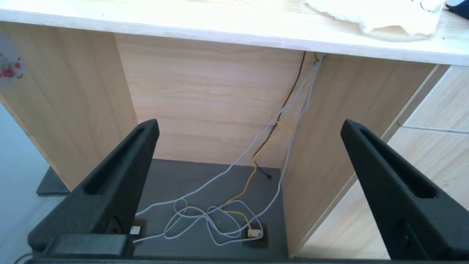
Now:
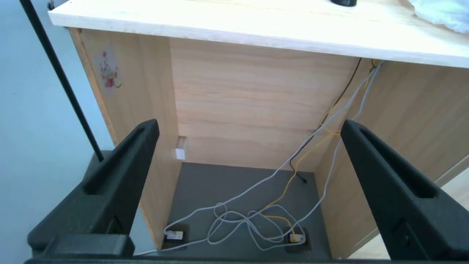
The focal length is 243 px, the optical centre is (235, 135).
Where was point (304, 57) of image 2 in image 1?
[249, 51]
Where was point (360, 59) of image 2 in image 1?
[304, 53]
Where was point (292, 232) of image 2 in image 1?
[249, 227]
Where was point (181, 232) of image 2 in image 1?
[138, 227]
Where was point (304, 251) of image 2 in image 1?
[262, 246]
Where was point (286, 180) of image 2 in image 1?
[248, 176]
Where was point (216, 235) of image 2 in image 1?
[173, 230]
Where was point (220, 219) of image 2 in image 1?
[178, 214]
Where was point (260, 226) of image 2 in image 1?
[219, 222]
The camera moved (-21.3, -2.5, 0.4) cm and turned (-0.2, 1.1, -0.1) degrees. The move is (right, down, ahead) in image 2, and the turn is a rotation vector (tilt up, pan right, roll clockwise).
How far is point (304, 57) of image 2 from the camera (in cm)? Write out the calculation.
Same point in image 1: (249, 51)
Lens distortion: small
With the camera's turn undone = (249, 51) rotated by (0.2, -1.1, 0.1) degrees = (244, 50)
Parallax in x = 244 - 304 = -60 px
Pixels from centre = 244 - 235 = 9 px
Depth = (focal length * move right - pixels from centre * move ahead) / parallax = (243 * (-21.3) - 9 * 0.4) / (-60) = (-5175.9 - 3.6) / (-60) = -5179.5 / (-60) = 86.3 cm
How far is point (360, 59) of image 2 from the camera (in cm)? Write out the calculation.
Same point in image 1: (304, 53)
Lens distortion: small
With the camera's turn undone = (304, 53) rotated by (0.2, -1.1, 0.1) degrees = (299, 53)
Parallax in x = 299 - 360 = -61 px
Pixels from centre = 299 - 235 = 64 px
Depth = (focal length * move right - pixels from centre * move ahead) / parallax = (243 * (-21.3) - 64 * 0.4) / (-61) = (-5175.9 - 25.6) / (-61) = -5201.5 / (-61) = 85.3 cm
